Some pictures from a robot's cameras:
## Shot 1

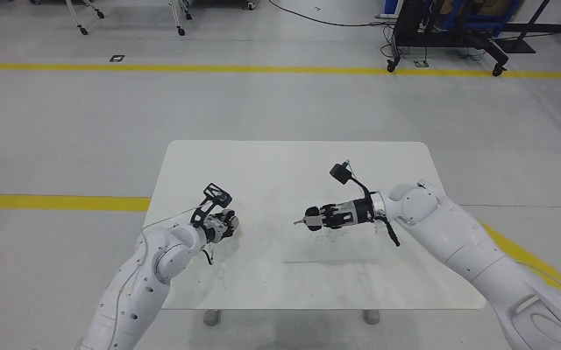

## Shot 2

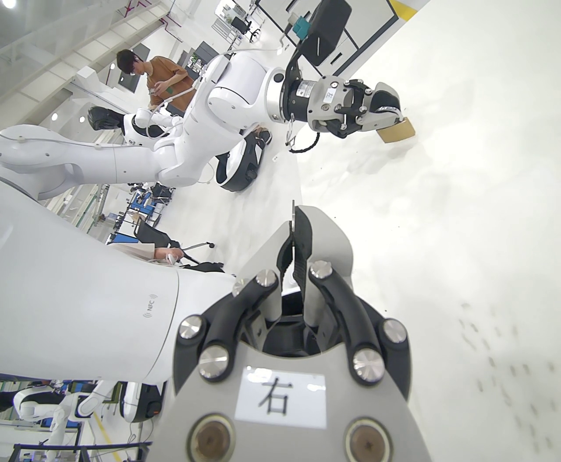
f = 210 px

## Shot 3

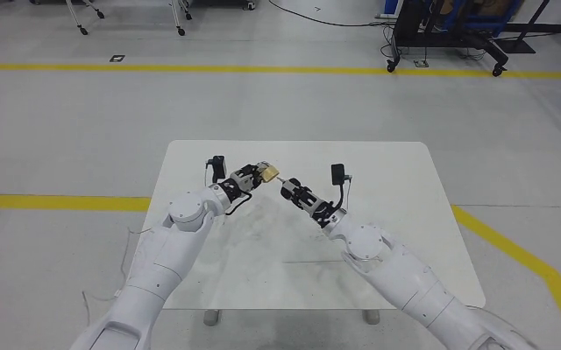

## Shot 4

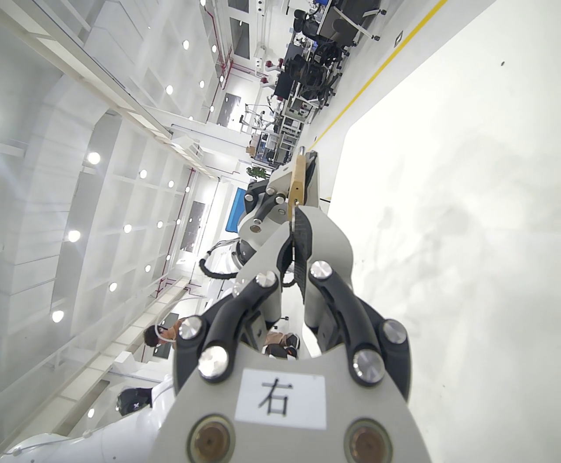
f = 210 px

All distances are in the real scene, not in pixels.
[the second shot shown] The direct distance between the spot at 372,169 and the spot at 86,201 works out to 535.1 cm.
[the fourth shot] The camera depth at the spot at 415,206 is 28.1 cm.
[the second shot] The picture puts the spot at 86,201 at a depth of 382.2 cm.
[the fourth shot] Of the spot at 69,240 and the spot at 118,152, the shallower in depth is the spot at 69,240.
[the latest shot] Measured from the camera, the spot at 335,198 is 55.9 cm away.
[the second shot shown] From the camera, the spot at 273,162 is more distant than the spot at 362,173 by 192.7 cm.
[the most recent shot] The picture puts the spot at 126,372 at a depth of 386.6 cm.
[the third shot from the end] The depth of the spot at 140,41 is 430.1 cm.
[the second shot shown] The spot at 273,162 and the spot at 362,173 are 202.1 cm apart.
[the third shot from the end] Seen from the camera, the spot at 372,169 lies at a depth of 34.7 cm.
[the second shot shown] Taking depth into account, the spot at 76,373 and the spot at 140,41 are 649.1 cm apart.
